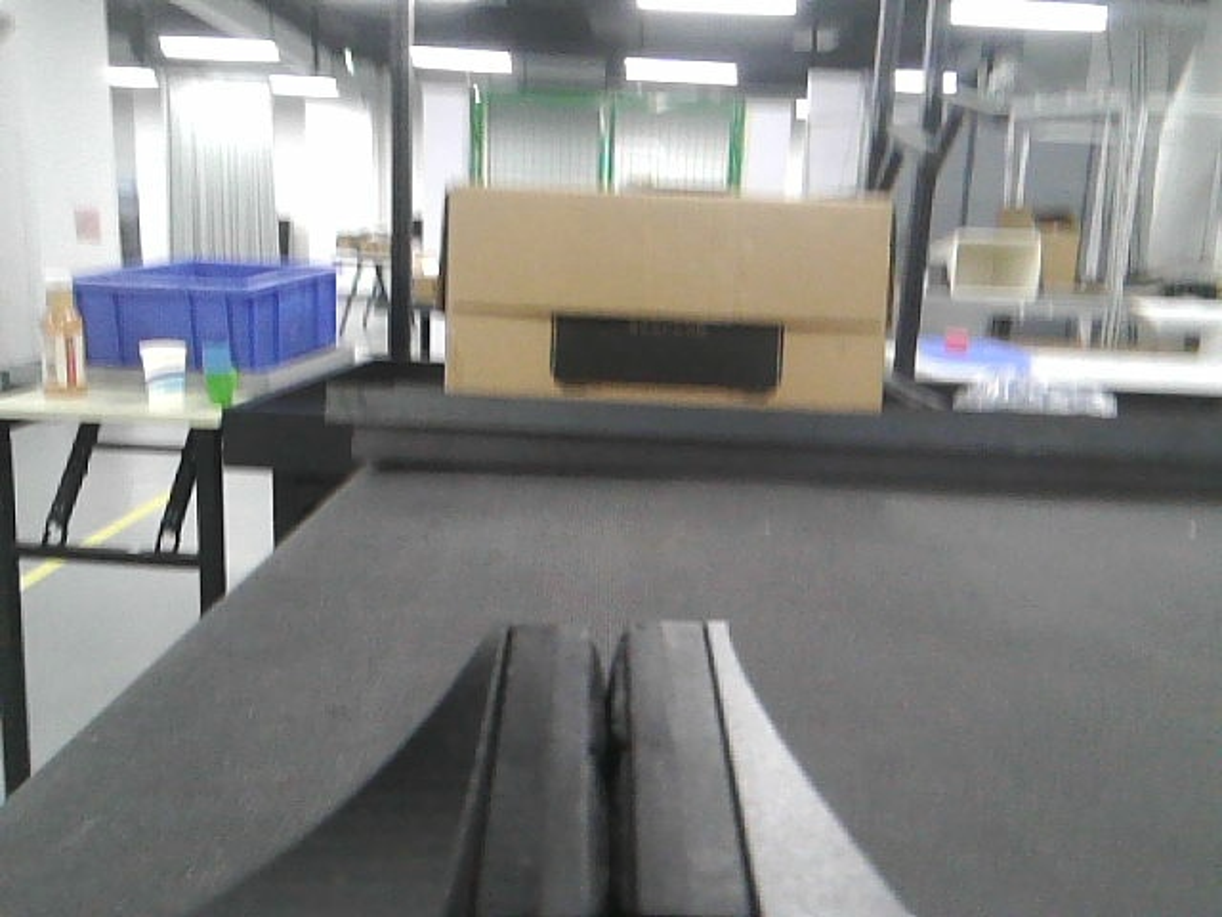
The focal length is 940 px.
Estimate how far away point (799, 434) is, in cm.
97.4
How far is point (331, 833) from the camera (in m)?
0.076
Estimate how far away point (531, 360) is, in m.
0.993
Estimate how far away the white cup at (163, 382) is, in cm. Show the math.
Actual size ≈ 11.2 cm
Edges: (163, 339), (163, 409)
Apparent size = 409 - 339 = 70 px
Distance from the camera = focal length × actual size / apparent size = 940 × 11.2 / 70 = 150.4 cm
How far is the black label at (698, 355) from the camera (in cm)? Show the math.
Actual size ≈ 23.9 cm
Edges: (552, 349), (779, 359)
Apparent size = √((779 - 552)² + (359 - 349)²) = 227 px
Distance from the camera = focal length × actual size / apparent size = 940 × 23.9 / 227 = 99.0 cm
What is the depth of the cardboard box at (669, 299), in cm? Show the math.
Actual size ≈ 46.4 cm
Edges: (445, 294), (886, 305)
Apparent size = √((886 - 445)² + (305 - 294)²) = 441 px
Distance from the camera = focal length × actual size / apparent size = 940 × 46.4 / 441 = 98.9 cm
